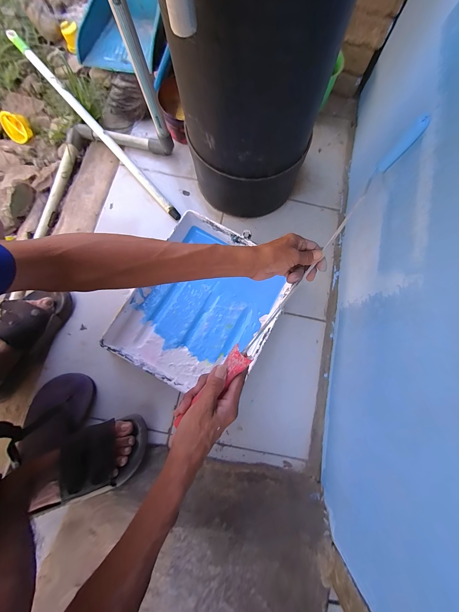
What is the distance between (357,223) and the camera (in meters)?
0.523

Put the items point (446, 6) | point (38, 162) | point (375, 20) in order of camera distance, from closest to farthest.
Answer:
1. point (446, 6)
2. point (375, 20)
3. point (38, 162)

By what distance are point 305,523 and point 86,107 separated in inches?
41.66

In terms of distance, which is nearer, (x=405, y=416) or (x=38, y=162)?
(x=405, y=416)

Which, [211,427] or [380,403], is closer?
[211,427]

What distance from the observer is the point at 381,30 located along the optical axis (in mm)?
498

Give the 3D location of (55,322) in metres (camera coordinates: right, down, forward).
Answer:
(-0.377, 0.030, 0.574)

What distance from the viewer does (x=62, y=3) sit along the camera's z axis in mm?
781

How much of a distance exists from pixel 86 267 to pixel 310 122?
42.8cm

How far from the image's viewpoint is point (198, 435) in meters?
0.313

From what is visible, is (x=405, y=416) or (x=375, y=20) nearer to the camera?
(x=405, y=416)

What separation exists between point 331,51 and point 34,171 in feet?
2.527

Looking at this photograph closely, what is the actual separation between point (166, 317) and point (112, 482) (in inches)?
12.30

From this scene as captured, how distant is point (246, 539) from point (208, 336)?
13.73 inches

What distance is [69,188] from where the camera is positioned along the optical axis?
66.1 centimetres

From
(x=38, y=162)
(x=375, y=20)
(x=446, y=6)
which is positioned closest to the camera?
(x=446, y=6)

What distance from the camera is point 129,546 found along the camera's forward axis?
29.9 centimetres

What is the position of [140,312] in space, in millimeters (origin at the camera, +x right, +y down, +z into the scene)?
(-184, 10, 542)

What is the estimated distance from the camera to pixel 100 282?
1.039 feet

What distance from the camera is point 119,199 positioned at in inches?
24.89

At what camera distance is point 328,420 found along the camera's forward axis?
1.723 ft

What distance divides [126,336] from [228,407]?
29.7 centimetres

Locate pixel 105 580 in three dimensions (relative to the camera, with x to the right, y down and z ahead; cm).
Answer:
(-13.0, 29.2, 29.5)
